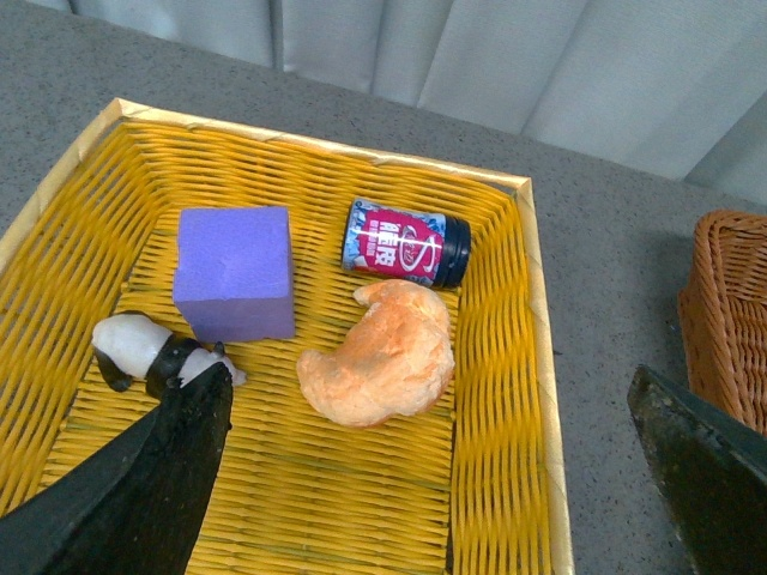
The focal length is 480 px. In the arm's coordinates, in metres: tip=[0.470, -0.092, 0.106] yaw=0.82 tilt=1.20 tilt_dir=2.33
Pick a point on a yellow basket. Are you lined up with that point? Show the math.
Yellow basket: pixel (453, 488)
Going straight down, the gripper lands at: (335, 552)
Gap right in the picture ≈ 0.063 m
Gap up in the picture ≈ 0.033 m
Picture right, in the arm's axes = (cos(yaw), sin(yaw)) = (cos(0.82), sin(0.82)) = (0.682, 0.731)
Picture up, in the arm's axes = (-sin(yaw), cos(yaw)) = (-0.731, 0.682)
Move = gap right * picture right + gap up * picture up = 0.063 * (0.682, 0.731) + 0.033 * (-0.731, 0.682) = (0.019, 0.069) m
Target = tip + move = (0.470, -0.092) + (0.019, 0.069) = (0.489, -0.023) m
Length of the move = sqrt(0.019^2 + 0.069^2) = 0.072 m
Lined up (within 0.02 m)? 0.072 >= 0.02, so no
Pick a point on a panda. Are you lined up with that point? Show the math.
Panda: pixel (134, 347)
Going straight down, the gripper lands at: (335, 552)
Gap right in the picture ≈ -0.112 m
Gap up in the picture ≈ 0.077 m
Picture right, in the arm's axes = (cos(yaw), sin(yaw)) = (cos(0.82), sin(0.82)) = (0.682, 0.731)
Picture up, in the arm's axes = (-sin(yaw), cos(yaw)) = (-0.731, 0.682)
Move = gap right * picture right + gap up * picture up = -0.112 * (0.682, 0.731) + 0.077 * (-0.731, 0.682) = (-0.133, -0.029) m
Target = tip + move = (0.470, -0.092) + (-0.133, -0.029) = (0.337, -0.121) m
Length of the move = sqrt((-0.133)^2 + (-0.029)^2) = 0.136 m
Lined up (within 0.02 m)? 0.136 >= 0.02, so no
